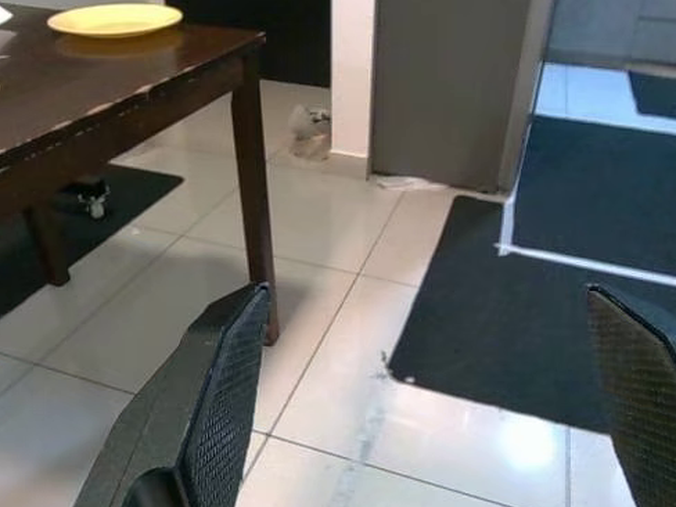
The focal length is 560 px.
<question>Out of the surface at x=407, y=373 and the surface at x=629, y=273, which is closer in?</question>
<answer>The surface at x=407, y=373</answer>
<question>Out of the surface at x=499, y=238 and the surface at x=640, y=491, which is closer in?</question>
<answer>The surface at x=640, y=491</answer>
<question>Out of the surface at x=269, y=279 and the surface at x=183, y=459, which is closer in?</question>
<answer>The surface at x=183, y=459</answer>
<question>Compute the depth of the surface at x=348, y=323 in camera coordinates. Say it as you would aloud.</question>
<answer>One thousand two hundred fifty-seven millimetres</answer>
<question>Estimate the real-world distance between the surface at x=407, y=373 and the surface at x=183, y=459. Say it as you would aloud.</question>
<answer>One thousand ninety millimetres</answer>
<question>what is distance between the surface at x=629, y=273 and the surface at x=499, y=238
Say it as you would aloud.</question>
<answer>Three hundred forty millimetres</answer>
